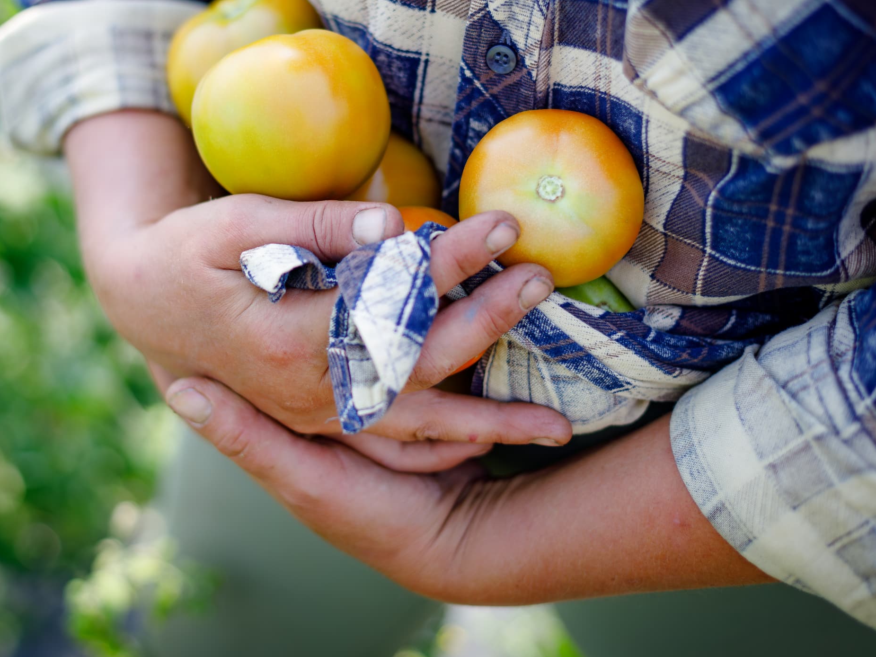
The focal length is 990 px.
Is it the case that the ripening tomato at [292, 118] lies farther from the camera than the shirt cuff at [80, 64]? Answer yes or no. Answer: no
Give me the range from the camera to the point at [732, 465]. Answer: 33.7 centimeters from the camera.
How far back from the lens is the point at [729, 106]? Answer: It's roughly 29.6 centimeters from the lens.
Report the depth value at the point at [418, 404]. Answer: Roughly 37.7 centimeters from the viewpoint.
